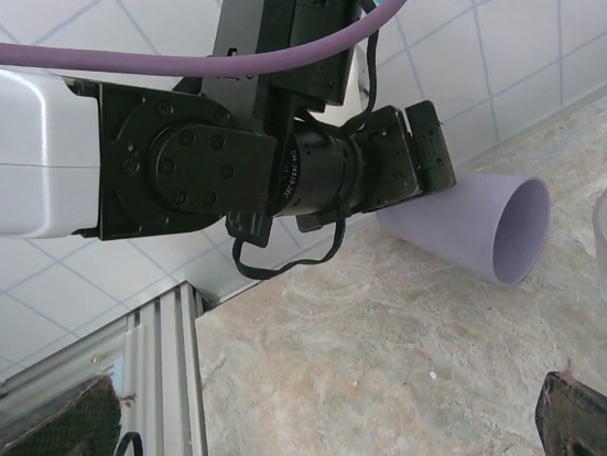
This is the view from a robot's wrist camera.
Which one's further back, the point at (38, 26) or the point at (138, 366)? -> Of the point at (38, 26) and the point at (138, 366), the one sitting further away is the point at (138, 366).
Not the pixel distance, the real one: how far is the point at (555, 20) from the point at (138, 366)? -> The 3D distance between the point at (555, 20) and the point at (138, 366) comes to 568 mm.
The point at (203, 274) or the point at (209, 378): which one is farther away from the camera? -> Checking the point at (203, 274) against the point at (209, 378), the farther from the camera turns out to be the point at (203, 274).
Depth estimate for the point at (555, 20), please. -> From the viewpoint of this photo, the point at (555, 20) is 429 mm away.
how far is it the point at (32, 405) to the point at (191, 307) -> The vector from the point at (32, 405) to the point at (191, 307) has a length of 223 mm.
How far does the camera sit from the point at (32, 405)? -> The depth at the point at (32, 405) is 508 mm.
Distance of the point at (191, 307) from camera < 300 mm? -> Nope
